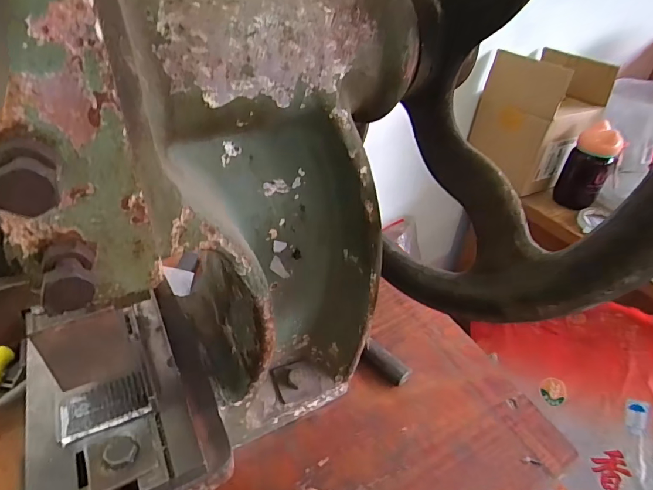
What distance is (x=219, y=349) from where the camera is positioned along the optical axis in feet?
1.190

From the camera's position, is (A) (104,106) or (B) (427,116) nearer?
(A) (104,106)

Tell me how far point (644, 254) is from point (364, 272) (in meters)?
0.200

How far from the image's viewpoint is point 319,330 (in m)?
0.427

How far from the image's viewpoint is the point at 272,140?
10.72 inches

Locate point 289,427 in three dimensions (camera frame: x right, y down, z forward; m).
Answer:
(-0.036, 0.177, 0.392)

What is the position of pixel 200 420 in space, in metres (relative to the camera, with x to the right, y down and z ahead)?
(-0.096, 0.134, 0.308)

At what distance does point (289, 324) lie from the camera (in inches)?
15.93

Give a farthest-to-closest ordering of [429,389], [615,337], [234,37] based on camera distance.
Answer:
[615,337]
[429,389]
[234,37]

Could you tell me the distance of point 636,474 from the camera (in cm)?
58.4

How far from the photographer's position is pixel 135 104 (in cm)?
16.8

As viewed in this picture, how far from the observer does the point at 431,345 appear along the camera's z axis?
0.479m

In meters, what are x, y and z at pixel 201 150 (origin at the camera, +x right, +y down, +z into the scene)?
(-0.078, -0.059, 0.253)

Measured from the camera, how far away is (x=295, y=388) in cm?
38.9

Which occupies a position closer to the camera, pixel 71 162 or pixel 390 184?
pixel 71 162

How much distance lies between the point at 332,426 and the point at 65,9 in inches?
14.91

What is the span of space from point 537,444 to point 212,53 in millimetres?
432

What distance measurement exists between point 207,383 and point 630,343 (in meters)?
0.596

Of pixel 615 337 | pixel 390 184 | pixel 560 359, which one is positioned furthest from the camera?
pixel 390 184

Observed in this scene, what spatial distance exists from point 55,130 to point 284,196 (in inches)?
7.04

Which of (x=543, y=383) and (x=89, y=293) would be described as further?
(x=543, y=383)

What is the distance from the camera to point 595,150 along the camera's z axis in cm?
67.8

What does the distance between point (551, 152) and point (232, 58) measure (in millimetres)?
681
